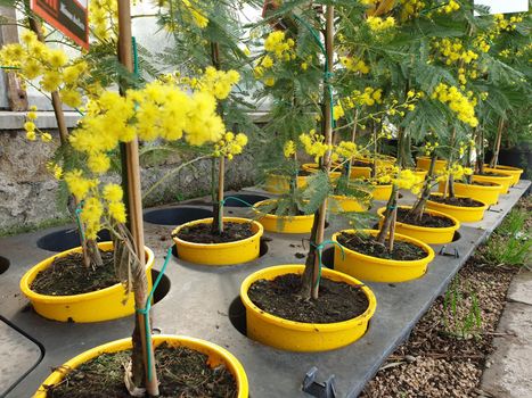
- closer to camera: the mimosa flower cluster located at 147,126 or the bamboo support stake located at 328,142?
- the mimosa flower cluster
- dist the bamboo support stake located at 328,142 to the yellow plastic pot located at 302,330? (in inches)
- 10 in
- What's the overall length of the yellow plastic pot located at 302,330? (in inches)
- 7 in
